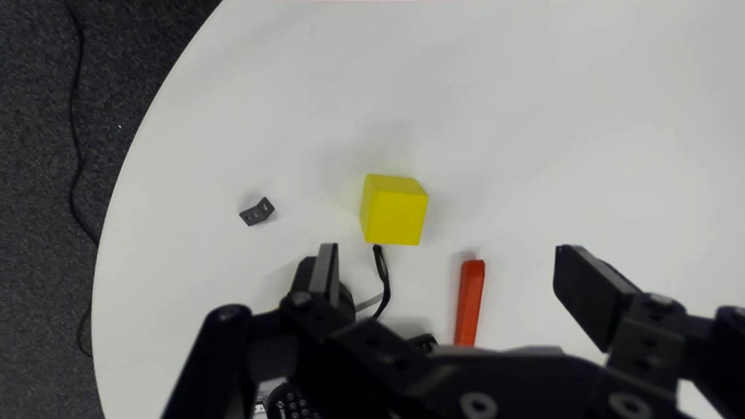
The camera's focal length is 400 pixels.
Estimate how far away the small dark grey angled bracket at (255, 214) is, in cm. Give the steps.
Actual size ≈ 3.0 cm
Endpoints: (245, 221), (271, 204)
Apparent size = sqrt((271 - 245)^2 + (221 - 204)^2) = 31 px
Depth = focal length * actual size / apparent size = 400 * 3.0 / 31 = 38.7 cm
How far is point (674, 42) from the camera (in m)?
0.37
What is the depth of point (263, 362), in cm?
10.6
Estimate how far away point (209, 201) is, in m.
0.37
